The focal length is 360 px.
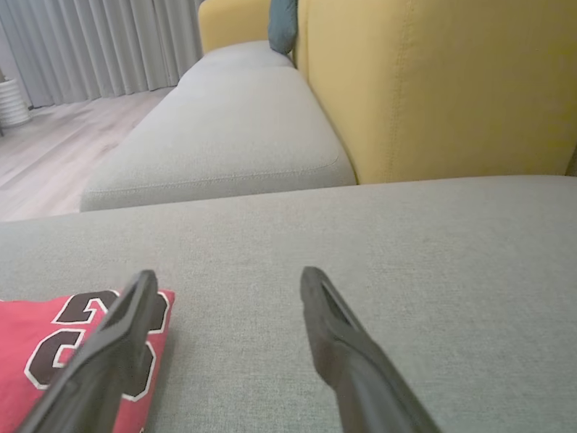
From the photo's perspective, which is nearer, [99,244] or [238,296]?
[238,296]

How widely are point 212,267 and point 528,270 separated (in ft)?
0.899

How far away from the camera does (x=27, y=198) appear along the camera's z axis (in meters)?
1.491

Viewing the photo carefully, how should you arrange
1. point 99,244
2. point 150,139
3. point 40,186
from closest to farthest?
point 99,244
point 150,139
point 40,186

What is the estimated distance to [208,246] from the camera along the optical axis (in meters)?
0.374

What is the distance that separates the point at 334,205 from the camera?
17.79 inches

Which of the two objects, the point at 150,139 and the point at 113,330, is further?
the point at 150,139

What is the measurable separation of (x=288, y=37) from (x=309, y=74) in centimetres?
42.5

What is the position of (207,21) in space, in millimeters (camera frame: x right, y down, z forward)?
(-590, -1414, 2647)

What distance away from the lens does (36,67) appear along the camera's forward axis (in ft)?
11.157

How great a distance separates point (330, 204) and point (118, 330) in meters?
0.390

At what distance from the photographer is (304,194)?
1.631ft

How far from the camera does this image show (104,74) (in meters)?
3.506

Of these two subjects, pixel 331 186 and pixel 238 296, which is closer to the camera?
pixel 238 296

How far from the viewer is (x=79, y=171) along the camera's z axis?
1.728 metres

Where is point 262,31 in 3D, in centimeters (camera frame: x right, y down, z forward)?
(-19.2, -130.1, 264.0)

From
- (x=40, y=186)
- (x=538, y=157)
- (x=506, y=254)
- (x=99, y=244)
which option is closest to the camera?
(x=506, y=254)

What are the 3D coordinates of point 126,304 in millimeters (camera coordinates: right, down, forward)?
(-42, 23, 85)

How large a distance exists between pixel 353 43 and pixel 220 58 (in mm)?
1499

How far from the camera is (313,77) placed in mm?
1316

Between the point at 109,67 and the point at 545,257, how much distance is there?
4.034 m

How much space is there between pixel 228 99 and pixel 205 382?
3.183 ft

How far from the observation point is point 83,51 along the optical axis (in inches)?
133.41
